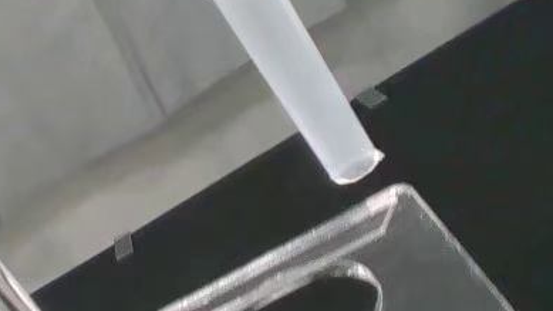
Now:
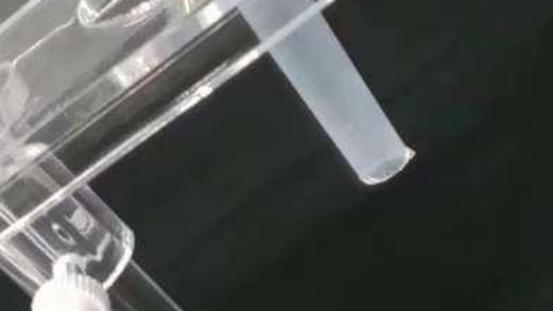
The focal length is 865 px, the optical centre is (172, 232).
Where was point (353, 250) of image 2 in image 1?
out of view
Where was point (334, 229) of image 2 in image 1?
out of view
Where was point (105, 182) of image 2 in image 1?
out of view
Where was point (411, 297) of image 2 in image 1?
out of view
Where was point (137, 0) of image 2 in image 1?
out of view
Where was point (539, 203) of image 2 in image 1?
out of view
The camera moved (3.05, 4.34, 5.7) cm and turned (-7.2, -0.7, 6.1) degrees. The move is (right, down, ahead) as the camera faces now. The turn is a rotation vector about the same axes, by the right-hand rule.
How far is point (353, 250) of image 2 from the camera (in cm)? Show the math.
Same point in image 1: out of view, so can't triangulate
Estimated depth ≈ 37.7 cm
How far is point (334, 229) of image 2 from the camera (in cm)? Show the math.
Same point in image 1: out of view, so can't triangulate
Estimated depth ≈ 39.5 cm
